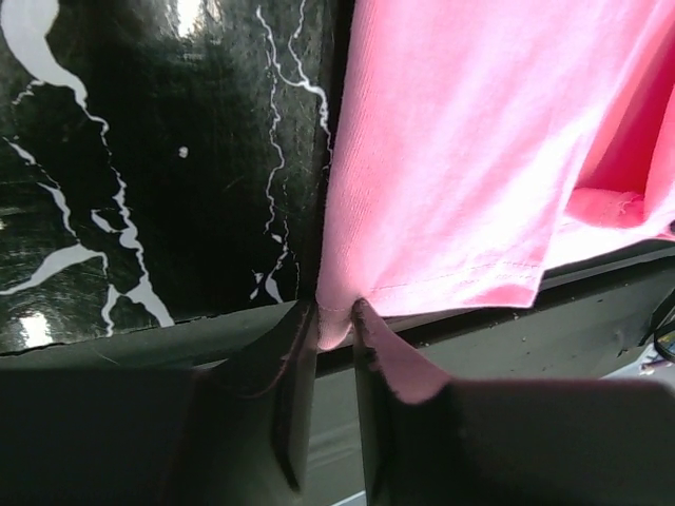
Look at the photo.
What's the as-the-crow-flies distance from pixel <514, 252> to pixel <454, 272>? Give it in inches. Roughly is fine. Close to 1in.
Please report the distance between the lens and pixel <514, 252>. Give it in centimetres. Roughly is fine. Pixel <514, 252> sits about 17cm away.
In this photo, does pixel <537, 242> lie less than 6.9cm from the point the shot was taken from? no
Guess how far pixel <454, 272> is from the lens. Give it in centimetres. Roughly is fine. About 16cm from the camera.
